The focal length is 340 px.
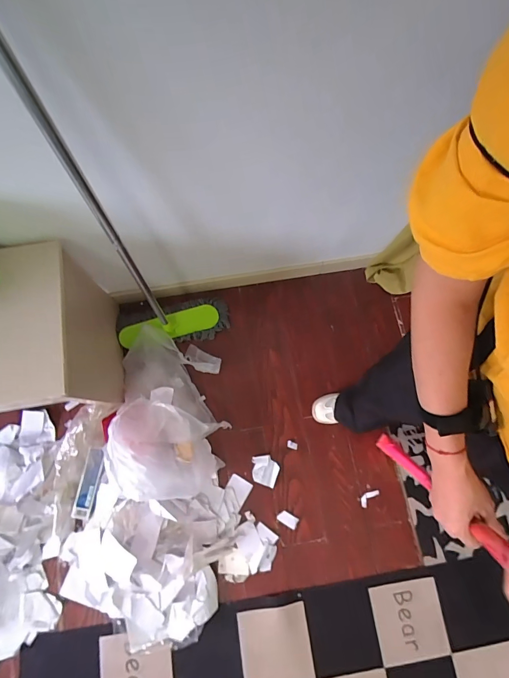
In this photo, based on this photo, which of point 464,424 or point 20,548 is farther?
point 20,548

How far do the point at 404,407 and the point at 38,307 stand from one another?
95.9 centimetres

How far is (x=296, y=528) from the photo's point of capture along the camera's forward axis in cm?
117.2

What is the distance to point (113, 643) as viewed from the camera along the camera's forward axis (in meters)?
1.073

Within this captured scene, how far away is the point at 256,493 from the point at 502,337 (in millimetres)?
1046

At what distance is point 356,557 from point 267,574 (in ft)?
0.999

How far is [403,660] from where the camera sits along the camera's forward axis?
1.094m

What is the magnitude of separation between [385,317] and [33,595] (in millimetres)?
1518

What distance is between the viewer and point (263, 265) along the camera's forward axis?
1.254m

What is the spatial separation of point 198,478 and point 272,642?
0.559 m

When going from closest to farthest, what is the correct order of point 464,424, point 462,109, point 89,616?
1. point 464,424
2. point 462,109
3. point 89,616

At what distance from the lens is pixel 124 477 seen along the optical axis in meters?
1.036

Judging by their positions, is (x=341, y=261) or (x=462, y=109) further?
(x=341, y=261)

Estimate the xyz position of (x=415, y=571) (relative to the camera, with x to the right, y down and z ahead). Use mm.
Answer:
(543, 782, 1155)

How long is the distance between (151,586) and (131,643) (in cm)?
16.7

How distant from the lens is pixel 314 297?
132.7cm

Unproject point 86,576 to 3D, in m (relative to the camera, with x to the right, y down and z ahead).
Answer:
(-0.546, 0.770, 1.114)

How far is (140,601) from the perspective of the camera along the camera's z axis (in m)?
1.094

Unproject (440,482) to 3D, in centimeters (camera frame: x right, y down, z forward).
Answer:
(23.8, 18.4, 43.9)

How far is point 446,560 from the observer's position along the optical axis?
45.29 inches

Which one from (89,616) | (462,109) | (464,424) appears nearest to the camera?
(464,424)

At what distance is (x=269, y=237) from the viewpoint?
1.129 meters

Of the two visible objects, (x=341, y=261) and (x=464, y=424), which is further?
(x=341, y=261)
